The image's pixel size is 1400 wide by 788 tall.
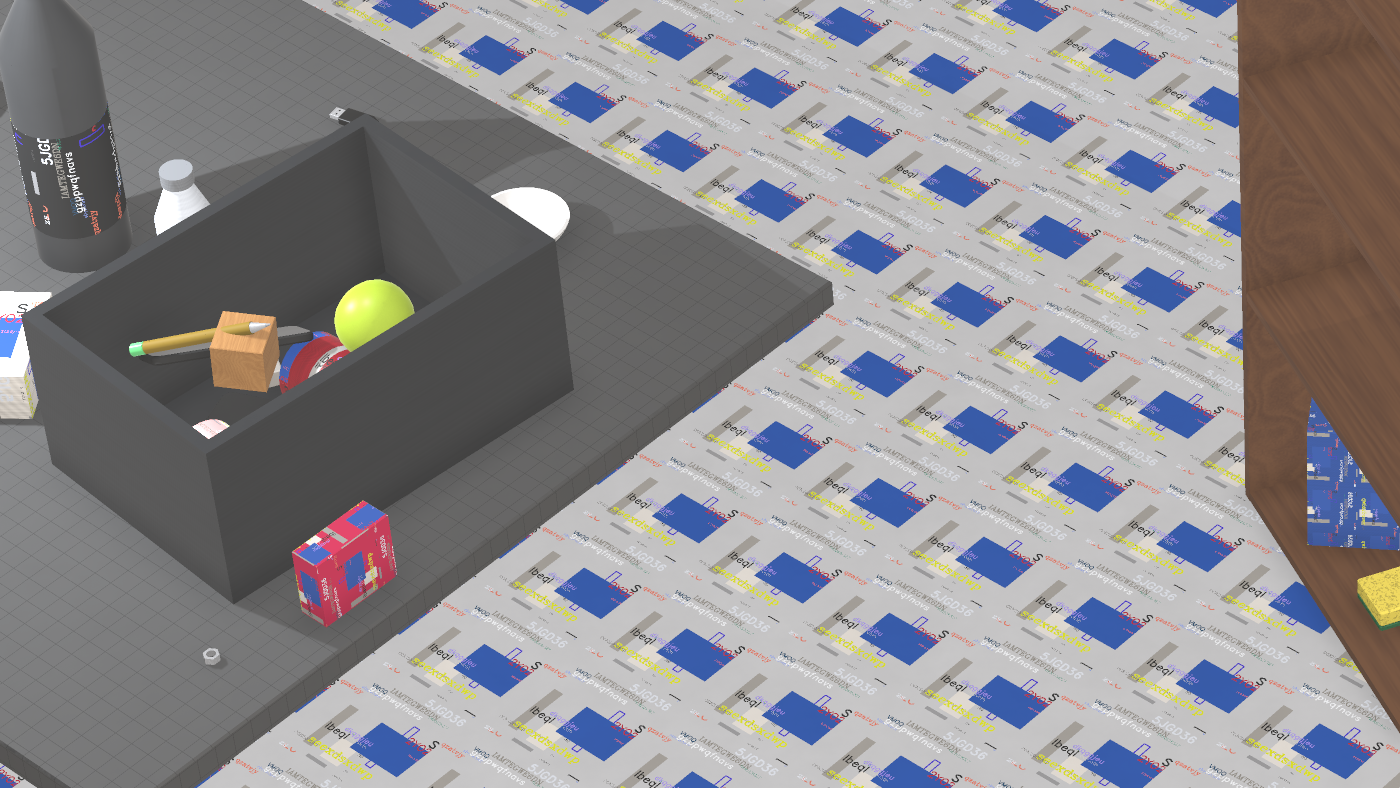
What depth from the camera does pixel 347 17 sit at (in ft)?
21.498

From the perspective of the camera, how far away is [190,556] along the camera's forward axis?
4.563 m

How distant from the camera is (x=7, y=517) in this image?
4650 mm

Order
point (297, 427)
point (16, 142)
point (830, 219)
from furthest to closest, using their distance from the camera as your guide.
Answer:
point (830, 219) → point (16, 142) → point (297, 427)

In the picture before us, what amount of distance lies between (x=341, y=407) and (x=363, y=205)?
1.086 feet

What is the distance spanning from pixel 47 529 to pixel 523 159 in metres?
0.621

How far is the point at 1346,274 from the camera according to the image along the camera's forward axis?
5584mm

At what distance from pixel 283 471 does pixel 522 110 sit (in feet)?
6.312

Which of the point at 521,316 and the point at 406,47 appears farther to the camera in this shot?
the point at 406,47

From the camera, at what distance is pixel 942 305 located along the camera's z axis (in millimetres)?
6051

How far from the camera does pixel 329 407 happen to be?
4.510 m

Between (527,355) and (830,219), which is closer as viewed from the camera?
(527,355)

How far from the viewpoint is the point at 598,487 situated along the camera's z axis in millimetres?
5863

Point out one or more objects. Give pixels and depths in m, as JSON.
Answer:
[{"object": "box", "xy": [344, 563], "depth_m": 4.492}, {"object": "marker", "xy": [192, 338], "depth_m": 4.586}]

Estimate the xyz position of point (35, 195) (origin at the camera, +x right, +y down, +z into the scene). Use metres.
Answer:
(-0.600, -0.179, 4.853)

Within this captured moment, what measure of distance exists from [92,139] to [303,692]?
24.46 inches

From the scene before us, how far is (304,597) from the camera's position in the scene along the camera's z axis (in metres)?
4.510

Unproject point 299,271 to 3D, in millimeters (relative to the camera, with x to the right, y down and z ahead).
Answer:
(-356, -109, 4781)
